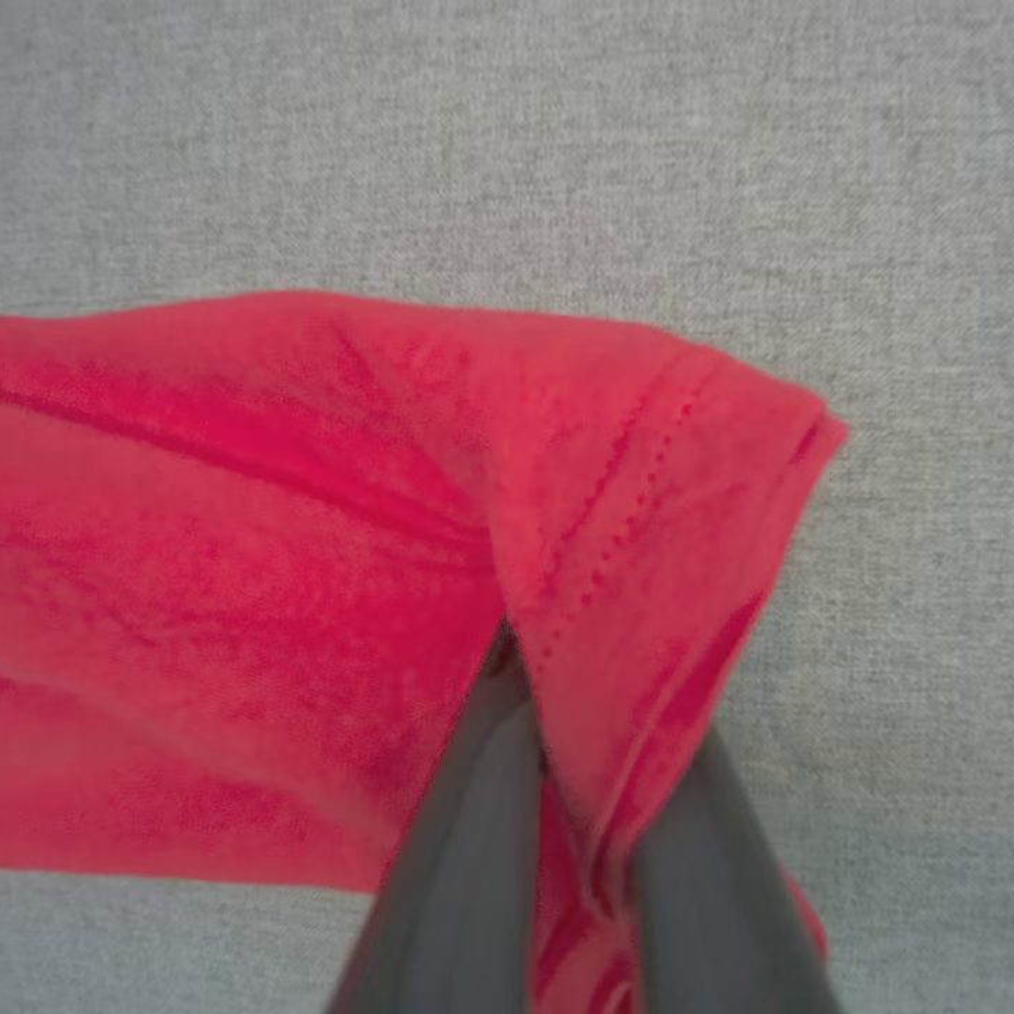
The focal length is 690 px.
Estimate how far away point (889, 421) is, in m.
0.125
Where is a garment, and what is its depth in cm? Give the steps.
Location: (99, 565)
Edge pixels: (157, 875), (266, 295)
Apparent size = sqrt((266 - 157)^2 + (875 - 295)^2) = 590 px
Physical size: about 12.6 cm
Depth = focal length * physical size / apparent size = 690 * 12.6 / 590 = 14.7 cm
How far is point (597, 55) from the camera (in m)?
0.131
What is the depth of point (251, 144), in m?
0.141
